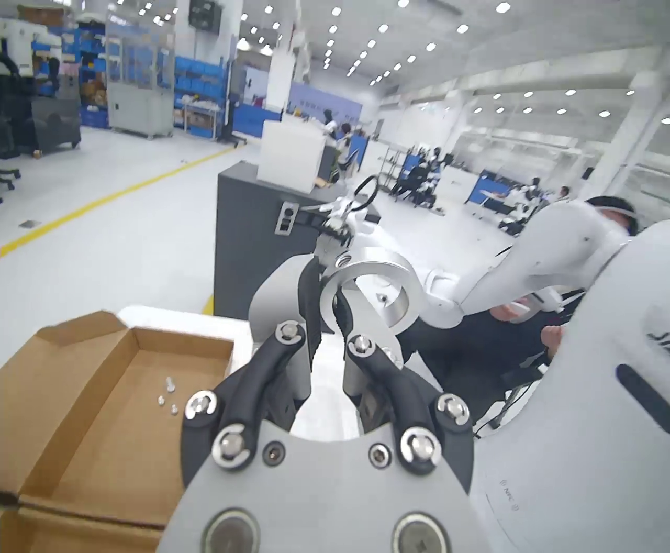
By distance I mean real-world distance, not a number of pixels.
(1) How far are the spot at pixel (65,393) and the spot at pixel (524,365) from each other?
Solution: About 1.33 meters, straight-line.
(2) camera to the spot at pixel (157,490) distance pls
Solution: Close to 0.36 meters.
(3) The spot at pixel (420,156) vs the spot at pixel (524,365): how much deeper into the scene is the first?
Solution: Approximately 4.27 meters.
